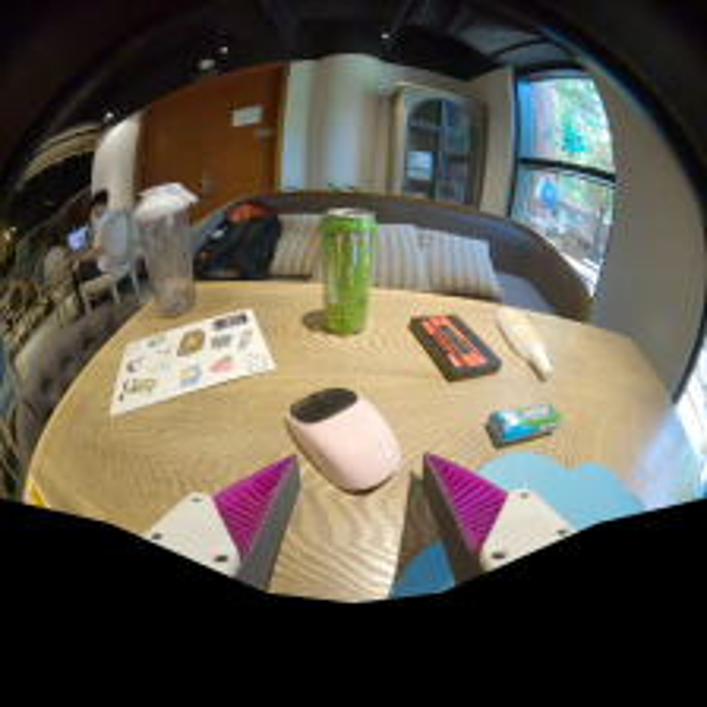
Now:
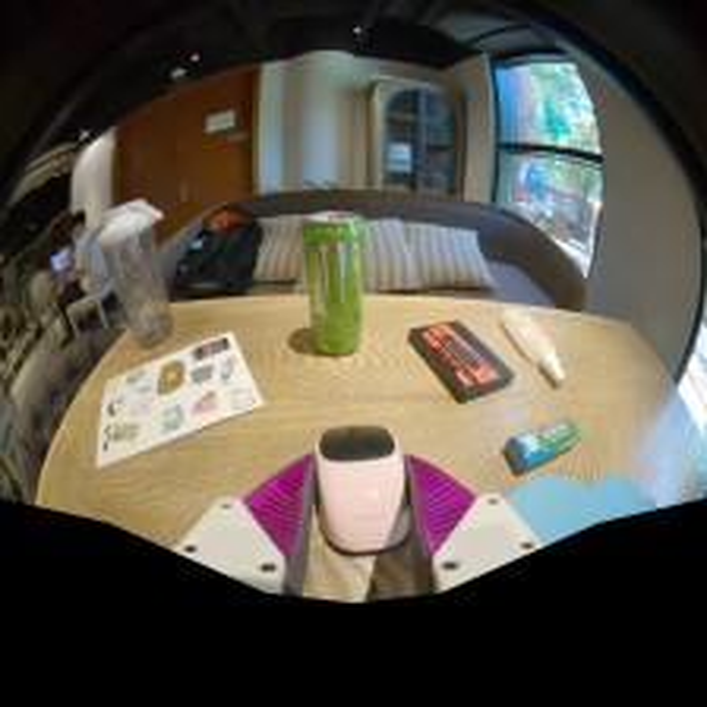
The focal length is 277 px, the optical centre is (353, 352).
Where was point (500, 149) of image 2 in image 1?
[518, 164]
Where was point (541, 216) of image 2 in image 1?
[554, 232]
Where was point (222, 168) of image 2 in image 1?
[245, 163]
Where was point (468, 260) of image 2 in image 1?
[478, 268]
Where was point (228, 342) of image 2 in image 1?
[247, 317]
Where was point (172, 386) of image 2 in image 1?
[191, 350]
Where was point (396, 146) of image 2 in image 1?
[417, 154]
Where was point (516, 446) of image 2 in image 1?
[496, 420]
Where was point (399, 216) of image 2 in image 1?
[414, 222]
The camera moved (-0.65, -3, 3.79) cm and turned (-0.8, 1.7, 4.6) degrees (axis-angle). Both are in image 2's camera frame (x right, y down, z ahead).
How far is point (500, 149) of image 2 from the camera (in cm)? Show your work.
In image 1: (518, 164)
Lens distortion: too large to triangulate
Depth by eye ≈ 147.1 cm
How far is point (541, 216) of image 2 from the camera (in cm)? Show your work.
In image 1: (554, 232)
Lens distortion: too large to triangulate
Depth by eye ≈ 138.4 cm
